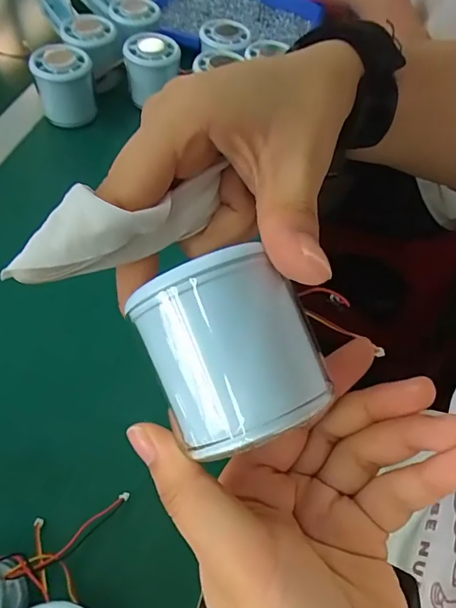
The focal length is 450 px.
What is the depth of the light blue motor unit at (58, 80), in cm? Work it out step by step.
Edges: (62, 43), (63, 128)
Actual size ≈ 8.9 cm
Size in the image = √((63 - 62)² + (128 - 43)²) = 85 px
Distance = focal length · actual size / size in the image = 450 · 8.9 / 85 = 47.1 cm
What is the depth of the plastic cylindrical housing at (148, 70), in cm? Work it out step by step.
Edges: (141, 32), (141, 109)
Actual size ≈ 8.3 cm
Size in the image = 109 - 32 = 77 px
Distance = focal length · actual size / size in the image = 450 · 8.3 / 77 = 48.5 cm
